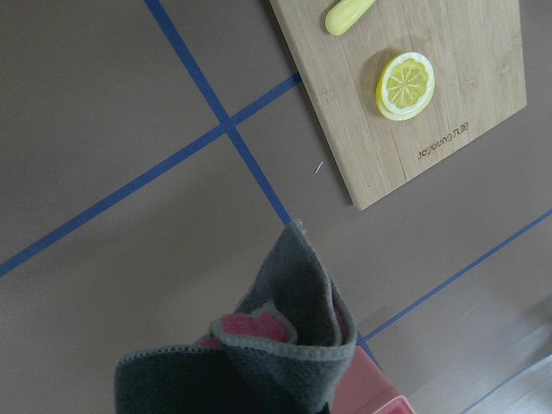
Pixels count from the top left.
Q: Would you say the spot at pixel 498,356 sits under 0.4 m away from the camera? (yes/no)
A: no
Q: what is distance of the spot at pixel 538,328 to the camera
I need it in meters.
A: ~0.777 m
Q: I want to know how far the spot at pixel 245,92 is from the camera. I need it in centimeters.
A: ~36.7 cm
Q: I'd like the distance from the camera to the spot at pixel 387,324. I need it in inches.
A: ~23.7 in
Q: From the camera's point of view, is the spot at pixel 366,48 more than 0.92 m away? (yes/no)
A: no
